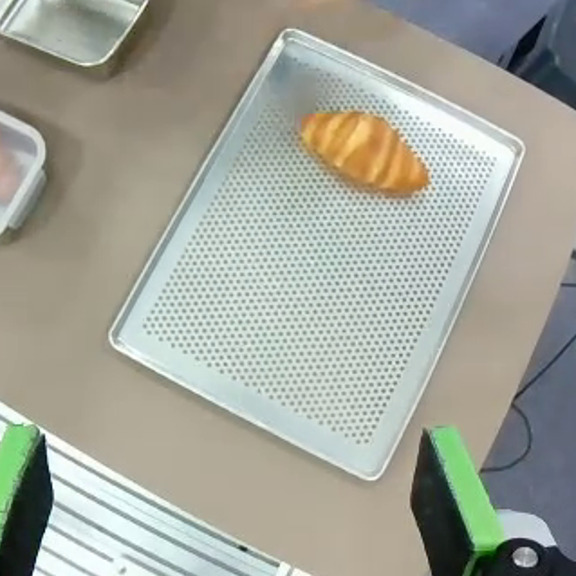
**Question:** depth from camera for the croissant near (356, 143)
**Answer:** roughly 64.4cm

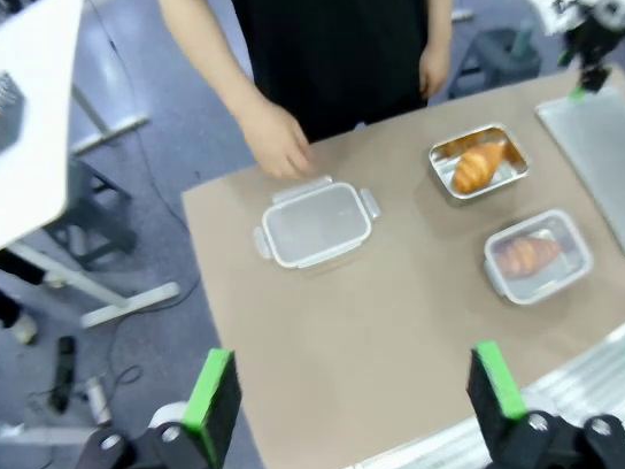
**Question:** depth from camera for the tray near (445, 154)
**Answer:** roughly 81.1cm

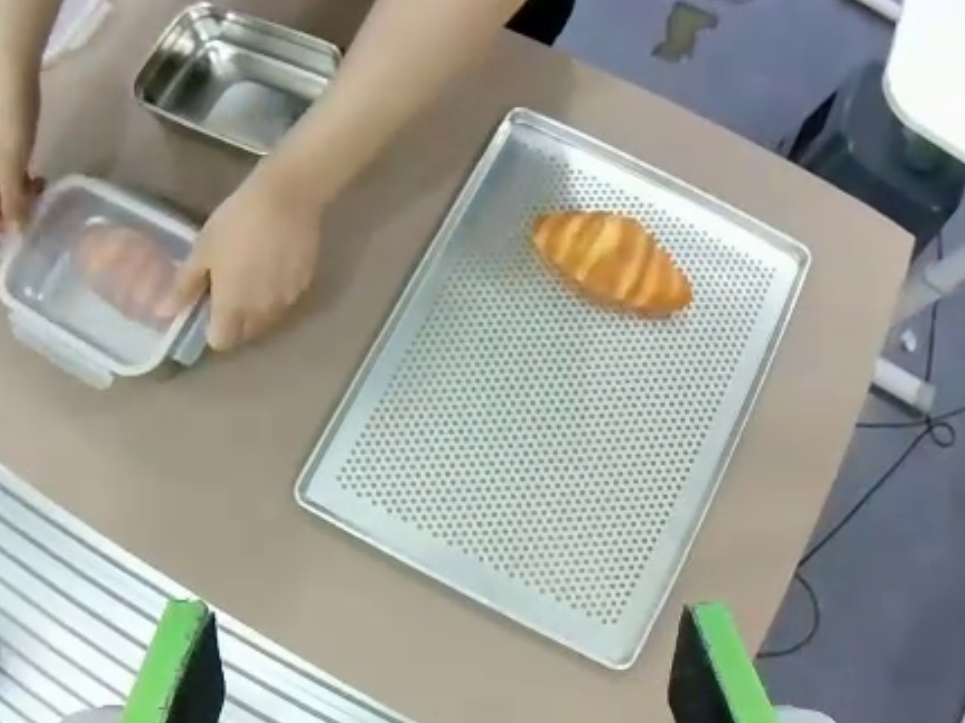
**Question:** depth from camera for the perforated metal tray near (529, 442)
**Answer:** roughly 66.0cm

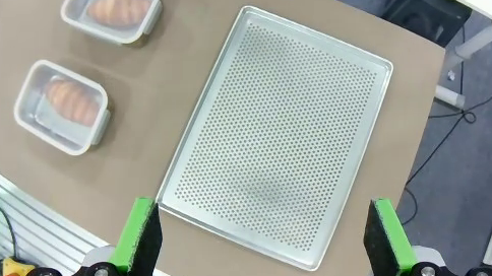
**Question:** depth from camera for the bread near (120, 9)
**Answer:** roughly 64.8cm

